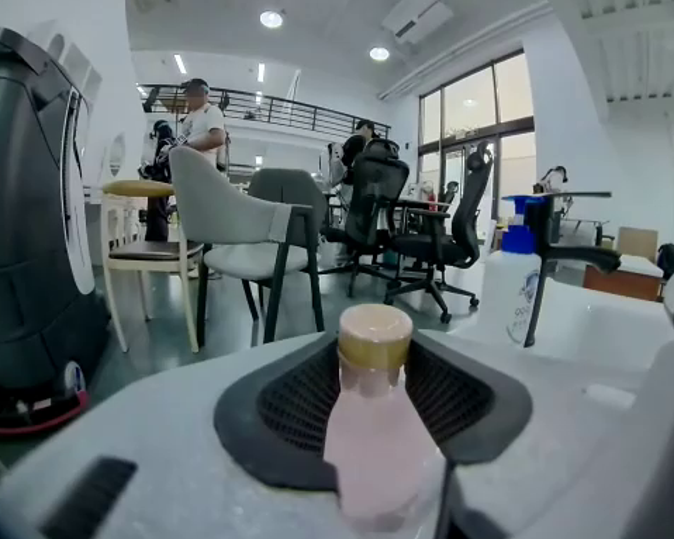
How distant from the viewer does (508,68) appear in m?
2.32

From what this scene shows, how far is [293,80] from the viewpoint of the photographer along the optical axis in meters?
4.86

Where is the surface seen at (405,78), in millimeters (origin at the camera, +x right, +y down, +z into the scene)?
(1778, -5339, 4221)

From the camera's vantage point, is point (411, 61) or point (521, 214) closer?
point (521, 214)

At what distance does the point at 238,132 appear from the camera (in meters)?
4.61

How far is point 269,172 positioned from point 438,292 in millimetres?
1258

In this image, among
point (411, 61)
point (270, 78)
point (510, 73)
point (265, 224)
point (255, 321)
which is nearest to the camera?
point (265, 224)

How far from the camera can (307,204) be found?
43.05 inches

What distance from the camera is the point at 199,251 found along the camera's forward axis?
928 mm

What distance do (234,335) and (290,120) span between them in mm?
5931

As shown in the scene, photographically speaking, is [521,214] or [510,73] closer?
[521,214]

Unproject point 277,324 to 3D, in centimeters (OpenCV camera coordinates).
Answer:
(-33.3, 31.1, 120.9)

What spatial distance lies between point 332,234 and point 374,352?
1.54 metres

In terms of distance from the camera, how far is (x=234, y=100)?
15.066ft

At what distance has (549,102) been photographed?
5.779 ft

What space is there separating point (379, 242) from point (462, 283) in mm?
1110

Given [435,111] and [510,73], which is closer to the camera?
[510,73]

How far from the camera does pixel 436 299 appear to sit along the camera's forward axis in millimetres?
1320

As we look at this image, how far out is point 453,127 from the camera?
13.502 feet

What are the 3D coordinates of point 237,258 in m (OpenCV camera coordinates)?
(-0.359, -0.032, 0.747)

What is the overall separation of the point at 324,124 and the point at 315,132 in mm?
480

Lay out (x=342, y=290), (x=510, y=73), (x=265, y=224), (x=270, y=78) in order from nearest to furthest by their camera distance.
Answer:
(x=265, y=224)
(x=342, y=290)
(x=510, y=73)
(x=270, y=78)

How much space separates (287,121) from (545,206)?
6639 mm
